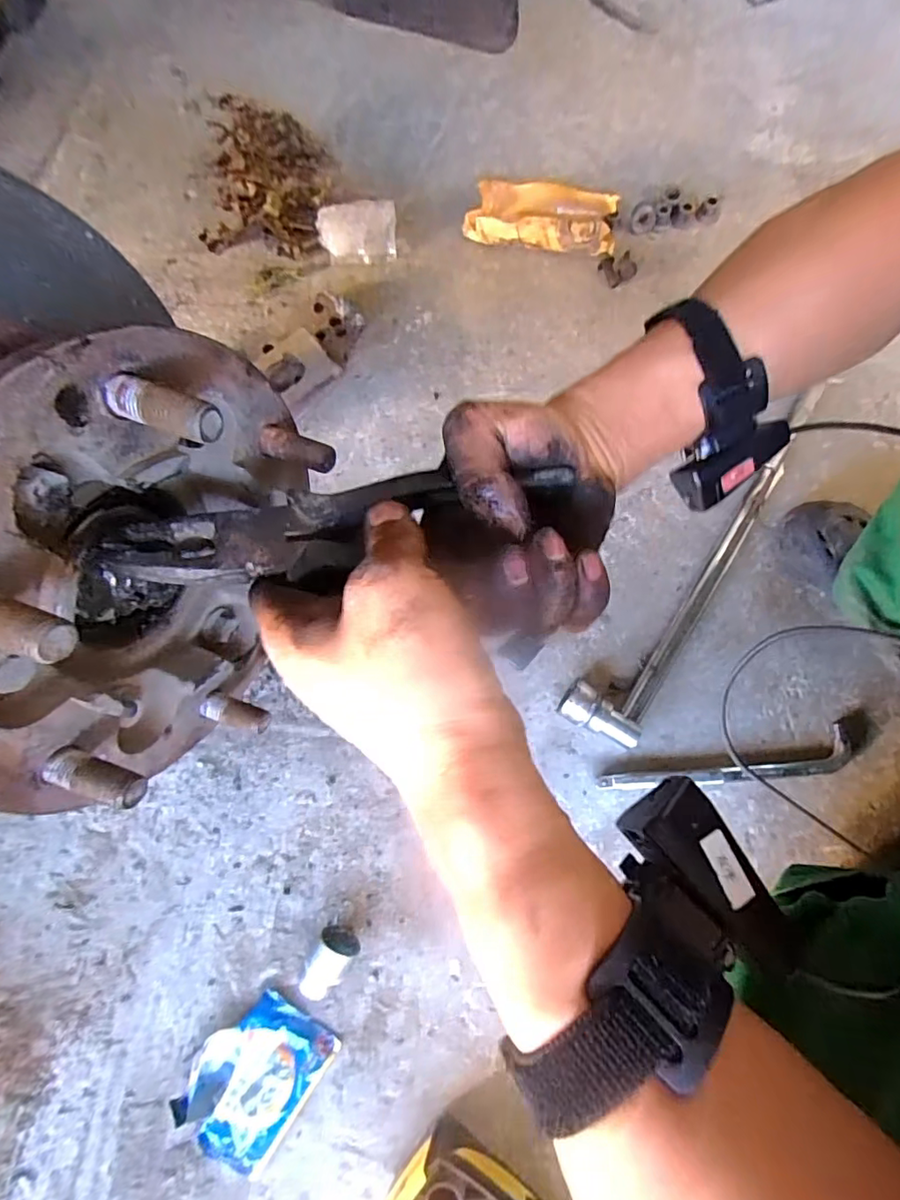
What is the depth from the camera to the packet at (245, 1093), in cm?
47.5
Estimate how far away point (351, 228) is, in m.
0.657
